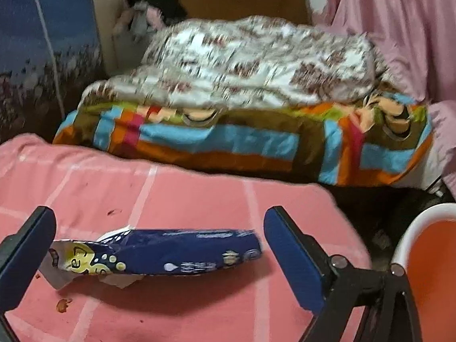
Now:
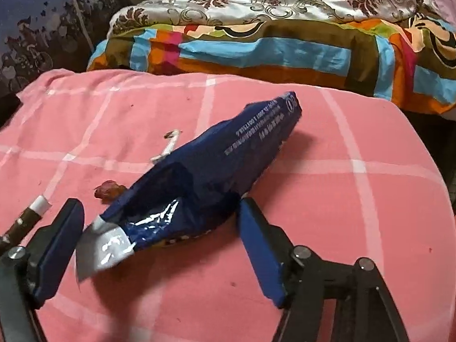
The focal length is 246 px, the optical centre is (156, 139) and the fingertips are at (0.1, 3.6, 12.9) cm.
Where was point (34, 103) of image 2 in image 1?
[7, 164]
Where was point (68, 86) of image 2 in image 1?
[37, 155]
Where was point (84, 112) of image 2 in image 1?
[48, 182]
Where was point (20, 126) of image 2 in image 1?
out of view
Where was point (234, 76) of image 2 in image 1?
[173, 168]
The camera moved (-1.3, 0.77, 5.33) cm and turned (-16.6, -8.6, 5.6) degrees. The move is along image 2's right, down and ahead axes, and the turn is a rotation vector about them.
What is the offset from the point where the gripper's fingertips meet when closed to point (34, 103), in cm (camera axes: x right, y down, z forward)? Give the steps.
Match in image 1: (7, 164)
Lens distortion: too large to triangulate
Estimated depth ≈ 29.0 cm
Right of the camera ≈ -15.8 cm
Down from the camera ≈ -4.7 cm
From the fingertips = (right, down, depth) - fingertips = (-15.8, -4.7, 29.0) - (0.1, 3.6, 12.9) = (-15.9, -8.3, 16.1) cm
Would closing now pinch that exact spot? no
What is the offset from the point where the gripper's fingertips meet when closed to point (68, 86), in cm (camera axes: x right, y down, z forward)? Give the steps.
Match in image 1: (37, 155)
Lens distortion: too large to triangulate
Estimated depth ≈ 30.0 cm
Right of the camera ≈ -11.4 cm
Down from the camera ≈ -7.0 cm
From the fingertips = (right, down, depth) - fingertips = (-11.4, -7.0, 30.0) - (0.1, 3.6, 12.9) = (-11.5, -10.6, 17.1) cm
Would closing now pinch that exact spot? no
